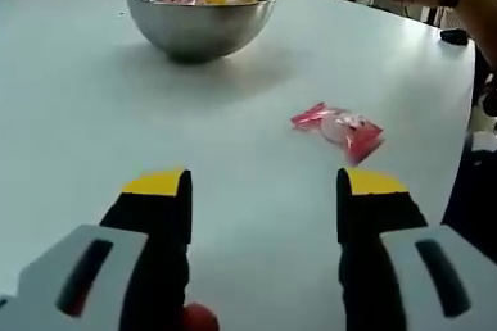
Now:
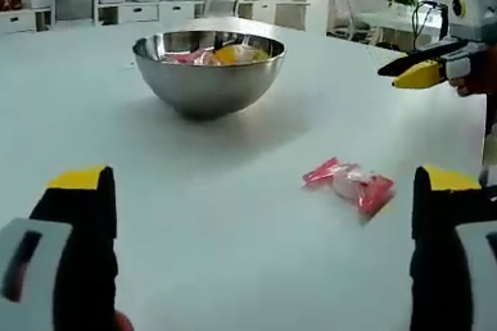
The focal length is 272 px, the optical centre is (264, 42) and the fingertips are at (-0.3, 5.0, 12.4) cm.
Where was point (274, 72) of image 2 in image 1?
[264, 17]
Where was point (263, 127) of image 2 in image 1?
[253, 73]
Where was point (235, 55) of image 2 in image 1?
[226, 0]
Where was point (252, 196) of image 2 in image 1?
[241, 137]
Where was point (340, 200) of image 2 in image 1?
[329, 144]
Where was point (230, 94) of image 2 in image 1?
[220, 35]
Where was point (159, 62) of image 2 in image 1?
[151, 2]
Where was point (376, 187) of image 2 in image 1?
[364, 132]
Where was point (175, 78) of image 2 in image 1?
[166, 19]
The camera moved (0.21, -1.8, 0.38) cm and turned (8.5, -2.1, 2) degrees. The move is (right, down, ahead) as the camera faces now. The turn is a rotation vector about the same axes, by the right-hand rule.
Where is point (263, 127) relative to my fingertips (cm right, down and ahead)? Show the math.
Same point in image 1: (253, 73)
Lens distortion: too large to triangulate
Estimated depth: about 32.5 cm
Right of the camera: about -0.1 cm
Down from the camera: about 10.6 cm
From the fingertips = (right, down, depth) - fingertips = (-0.1, 10.6, 32.5) - (-0.3, 5.0, 12.4) = (0.2, 5.6, 20.1) cm
Would closing now pinch that exact spot? no
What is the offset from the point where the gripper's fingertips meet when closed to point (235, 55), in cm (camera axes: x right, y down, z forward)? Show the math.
Same point in image 1: (226, 0)
Lens distortion: too large to triangulate
Estimated depth: about 36.6 cm
Right of the camera: about -3.9 cm
Down from the camera: about 1.9 cm
From the fingertips = (right, down, depth) - fingertips = (-3.9, 1.9, 36.6) - (-0.3, 5.0, 12.4) = (-3.6, -3.1, 24.2) cm
Would closing now pinch that exact spot? no
